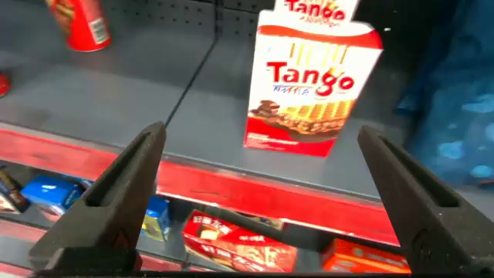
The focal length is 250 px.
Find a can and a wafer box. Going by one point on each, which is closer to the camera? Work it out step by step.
Can: pixel (78, 14), depth ≈ 37.1 cm
Wafer box: pixel (316, 58), depth ≈ 21.5 cm
Depths: 21.5 < 37.1
Closer: wafer box
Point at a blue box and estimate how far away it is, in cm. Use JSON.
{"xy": [52, 192], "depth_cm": 55.7}
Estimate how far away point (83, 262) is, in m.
0.06
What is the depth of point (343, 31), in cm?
22.1
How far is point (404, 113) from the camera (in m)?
0.37
